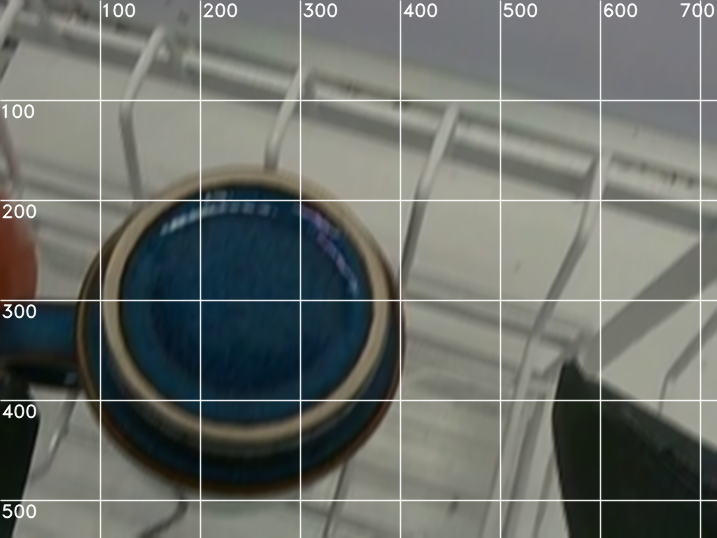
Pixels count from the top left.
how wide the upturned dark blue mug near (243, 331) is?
About 5.9 cm.
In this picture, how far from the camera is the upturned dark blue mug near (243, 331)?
Roughly 15.7 cm from the viewpoint.
